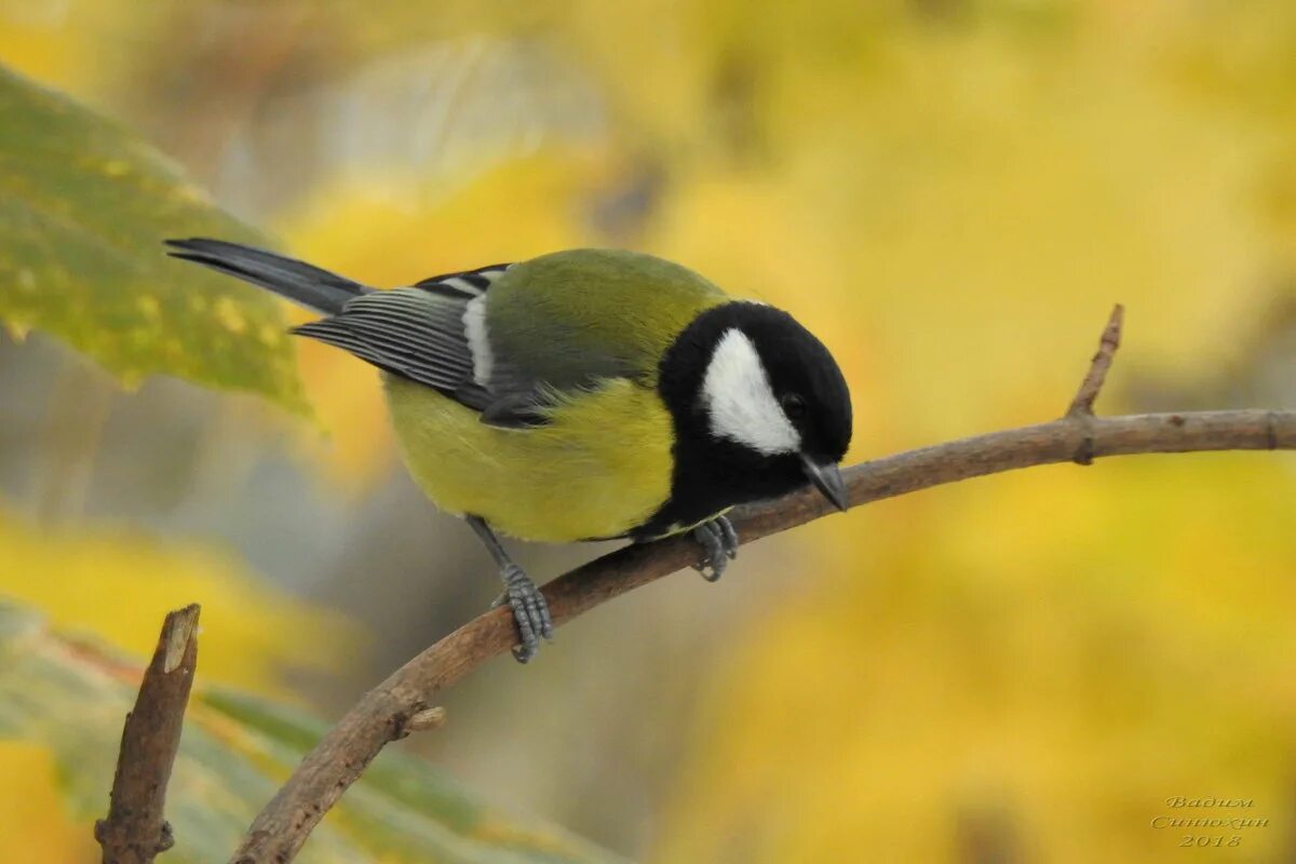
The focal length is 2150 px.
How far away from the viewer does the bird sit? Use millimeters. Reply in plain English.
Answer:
I'd estimate 380 mm.
